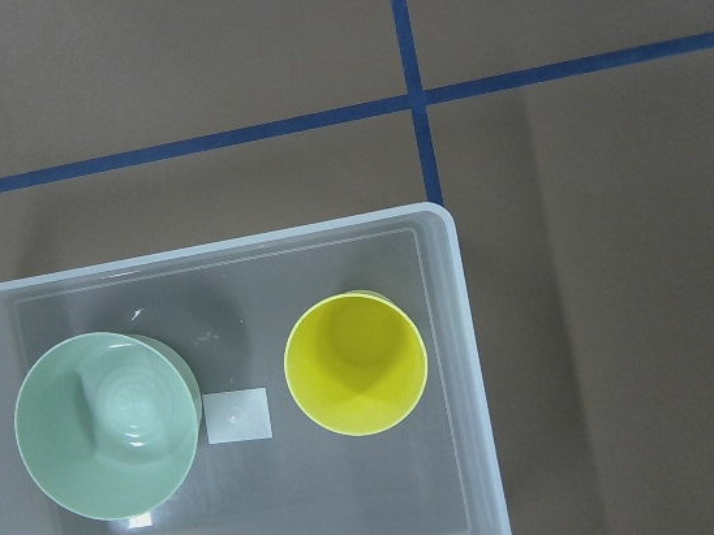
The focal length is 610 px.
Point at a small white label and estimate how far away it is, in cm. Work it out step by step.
Pixel: (237, 414)
Edge pixels: (234, 391), (240, 441)
Size in the image = √((240 − 234)² + (441 − 391)²) = 50 px
Physical size ≈ 3.5 cm
Distance from the camera = focal length × physical size ÷ size in the image = 610 × 3.5 ÷ 50 = 42.7 cm
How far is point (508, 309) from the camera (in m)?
0.396
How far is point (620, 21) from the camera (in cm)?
38.3
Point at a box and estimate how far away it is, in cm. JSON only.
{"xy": [465, 340], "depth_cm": 31.4}
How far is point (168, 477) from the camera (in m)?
0.401
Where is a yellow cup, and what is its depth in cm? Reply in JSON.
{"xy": [357, 365], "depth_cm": 40.1}
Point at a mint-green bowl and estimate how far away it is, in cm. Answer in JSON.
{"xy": [104, 426], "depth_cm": 42.6}
